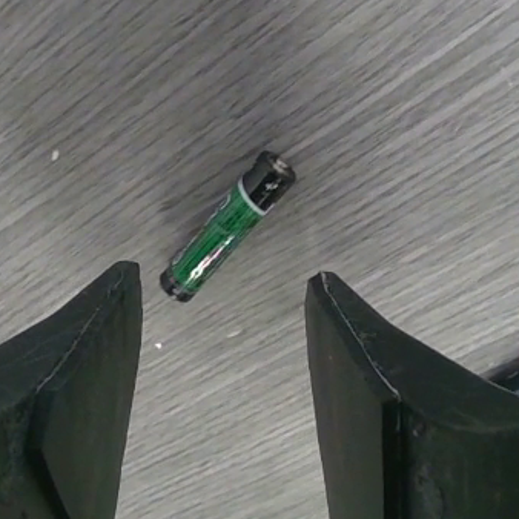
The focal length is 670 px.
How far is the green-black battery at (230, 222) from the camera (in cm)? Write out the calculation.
Physical size ≈ 4.3 cm
Opposite edges: (171, 294), (283, 160)
Apparent size = sqrt((283 - 171)^2 + (294 - 160)^2) = 175 px
Distance = focal length * physical size / apparent size = 670 * 4.3 / 175 = 16.5 cm
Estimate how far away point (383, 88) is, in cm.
14.3
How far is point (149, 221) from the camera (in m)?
0.166
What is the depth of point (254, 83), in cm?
14.8
